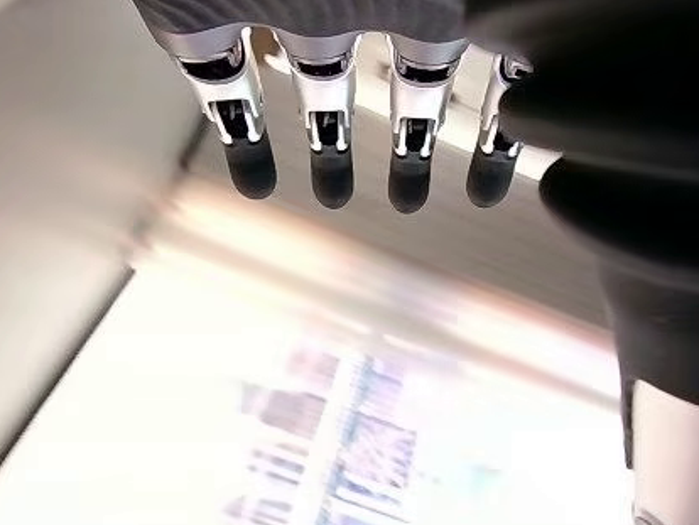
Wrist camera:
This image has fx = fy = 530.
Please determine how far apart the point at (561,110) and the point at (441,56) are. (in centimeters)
10.8 centimeters
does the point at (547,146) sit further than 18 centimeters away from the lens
no
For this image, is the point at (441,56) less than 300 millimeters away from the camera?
yes
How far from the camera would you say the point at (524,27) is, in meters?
0.081 meters
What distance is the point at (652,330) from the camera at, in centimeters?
9.5 centimeters
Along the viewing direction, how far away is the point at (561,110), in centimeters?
8.3 centimeters
